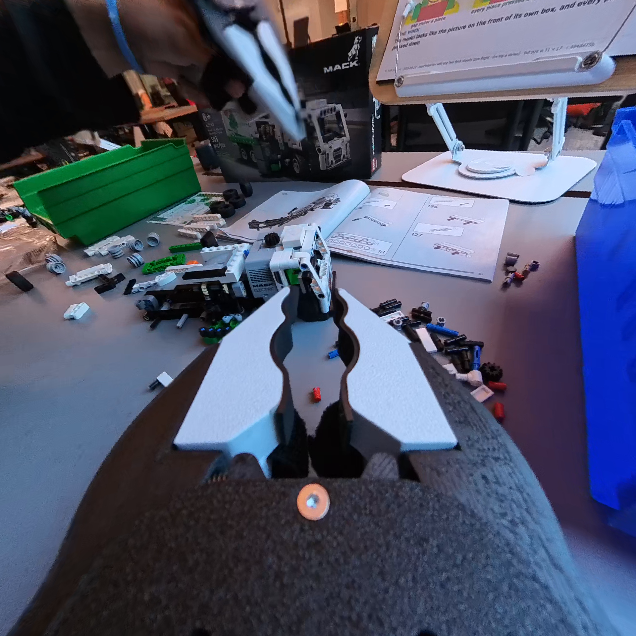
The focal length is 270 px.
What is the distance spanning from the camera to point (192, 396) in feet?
0.247

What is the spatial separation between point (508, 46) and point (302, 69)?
0.285 m

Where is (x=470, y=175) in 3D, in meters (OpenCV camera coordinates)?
(0.231, -0.216, 0.403)

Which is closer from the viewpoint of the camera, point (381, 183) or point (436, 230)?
point (436, 230)

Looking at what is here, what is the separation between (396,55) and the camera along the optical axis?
0.355 meters

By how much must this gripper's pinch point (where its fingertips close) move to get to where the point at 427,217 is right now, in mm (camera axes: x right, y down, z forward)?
(142, -116, 194)

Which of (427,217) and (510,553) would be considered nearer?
(510,553)

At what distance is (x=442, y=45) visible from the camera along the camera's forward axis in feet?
1.033

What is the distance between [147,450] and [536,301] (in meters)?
0.278

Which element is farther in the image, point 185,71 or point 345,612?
point 185,71

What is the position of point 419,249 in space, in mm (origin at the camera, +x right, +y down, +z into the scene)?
(114, -77, 300)

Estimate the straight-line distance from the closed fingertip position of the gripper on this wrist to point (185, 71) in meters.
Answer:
0.301

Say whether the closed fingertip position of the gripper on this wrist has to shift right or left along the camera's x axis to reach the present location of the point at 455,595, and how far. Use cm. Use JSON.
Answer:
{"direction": "right", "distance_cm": 2.1}

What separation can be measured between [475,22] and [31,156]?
285.6 cm

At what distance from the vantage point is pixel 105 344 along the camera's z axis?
281 mm

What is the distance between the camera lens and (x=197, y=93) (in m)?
0.289

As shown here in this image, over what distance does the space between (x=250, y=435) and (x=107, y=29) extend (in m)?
0.387

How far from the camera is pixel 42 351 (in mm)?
292

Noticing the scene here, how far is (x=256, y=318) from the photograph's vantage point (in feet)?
0.352

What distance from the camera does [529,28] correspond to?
261 mm

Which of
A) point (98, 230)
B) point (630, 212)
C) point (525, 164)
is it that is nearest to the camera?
point (630, 212)

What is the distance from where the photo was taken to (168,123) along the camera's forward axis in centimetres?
418.3

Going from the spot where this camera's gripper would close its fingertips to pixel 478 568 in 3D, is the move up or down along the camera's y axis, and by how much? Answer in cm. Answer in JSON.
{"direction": "down", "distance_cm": 5.4}

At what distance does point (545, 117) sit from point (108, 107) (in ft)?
9.740

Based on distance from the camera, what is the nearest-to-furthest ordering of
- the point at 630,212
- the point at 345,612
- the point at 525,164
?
1. the point at 345,612
2. the point at 630,212
3. the point at 525,164

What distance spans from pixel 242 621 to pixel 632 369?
0.167 metres

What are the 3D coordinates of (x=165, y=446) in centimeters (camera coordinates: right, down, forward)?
(-3.6, 3.0, 6.3)
